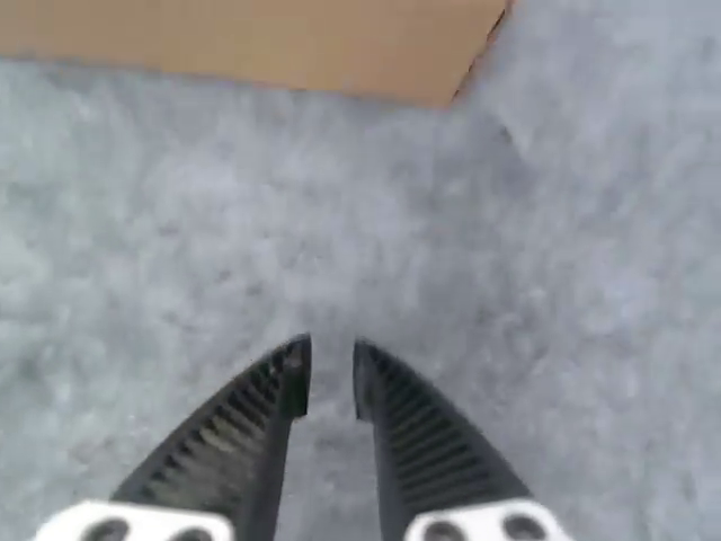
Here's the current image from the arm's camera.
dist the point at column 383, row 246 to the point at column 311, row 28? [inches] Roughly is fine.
They're about 3 in apart.
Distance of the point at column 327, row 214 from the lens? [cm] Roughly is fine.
17 cm.
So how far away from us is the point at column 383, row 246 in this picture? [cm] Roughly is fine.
Roughly 17 cm.
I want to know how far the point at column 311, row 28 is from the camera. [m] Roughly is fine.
I'd say 0.15 m.
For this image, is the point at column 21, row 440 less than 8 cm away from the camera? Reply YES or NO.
NO.
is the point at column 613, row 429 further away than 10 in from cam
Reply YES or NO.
NO.
